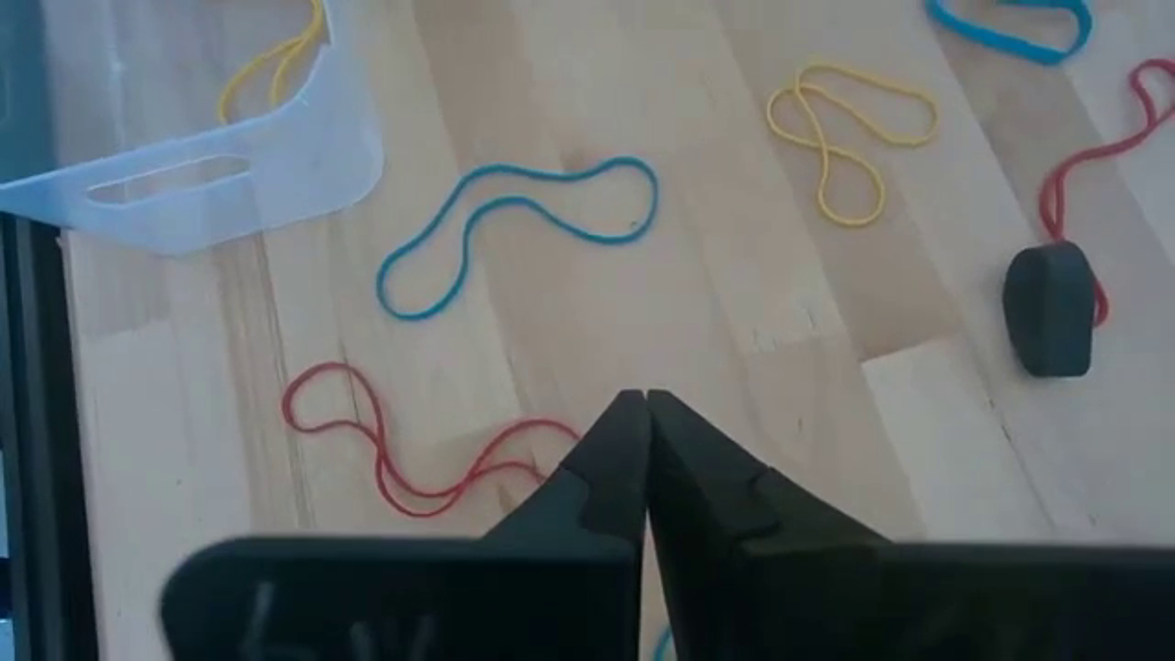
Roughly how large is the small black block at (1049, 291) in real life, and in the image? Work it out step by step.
Real span ≈ 5.1 cm
Edges: (1049, 245), (1049, 375)
Span in the image = 375 − 245 = 130 px
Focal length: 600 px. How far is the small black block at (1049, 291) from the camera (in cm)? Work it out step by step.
Depth = focal length × real span / span in the image = 600 × 5.1 / 130 = 23.5 cm
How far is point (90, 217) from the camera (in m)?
0.220
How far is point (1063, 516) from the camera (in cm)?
23.0
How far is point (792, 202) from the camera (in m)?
0.264
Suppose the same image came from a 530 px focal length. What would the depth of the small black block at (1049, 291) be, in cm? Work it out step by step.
Depth = focal length × real span / span in the image = 530 × 5.1 / 130 = 20.8 cm
